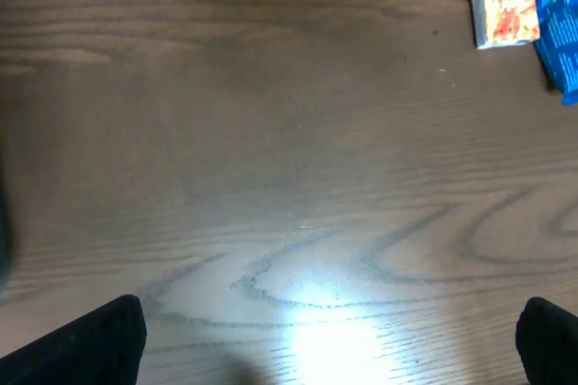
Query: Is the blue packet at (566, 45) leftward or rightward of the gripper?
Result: right
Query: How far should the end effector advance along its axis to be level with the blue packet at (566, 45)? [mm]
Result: 316 millimetres
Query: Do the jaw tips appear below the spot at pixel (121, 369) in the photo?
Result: no
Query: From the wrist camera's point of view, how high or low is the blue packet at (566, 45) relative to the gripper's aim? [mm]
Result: up by 25 millimetres
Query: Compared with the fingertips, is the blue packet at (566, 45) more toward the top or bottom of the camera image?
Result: top
